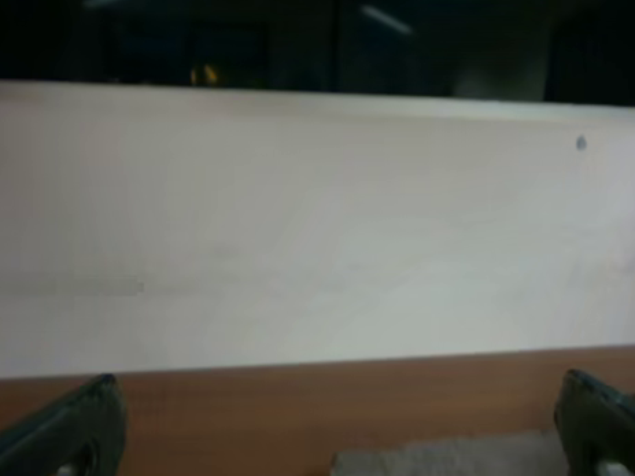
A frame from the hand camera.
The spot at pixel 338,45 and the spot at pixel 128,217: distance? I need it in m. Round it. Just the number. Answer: 0.36
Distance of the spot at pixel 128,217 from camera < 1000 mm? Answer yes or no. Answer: Yes
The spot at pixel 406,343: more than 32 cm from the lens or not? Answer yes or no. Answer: Yes
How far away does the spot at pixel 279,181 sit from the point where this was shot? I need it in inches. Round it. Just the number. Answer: 24
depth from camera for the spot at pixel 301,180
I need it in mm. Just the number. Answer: 612
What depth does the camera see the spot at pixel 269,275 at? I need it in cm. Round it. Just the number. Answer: 63
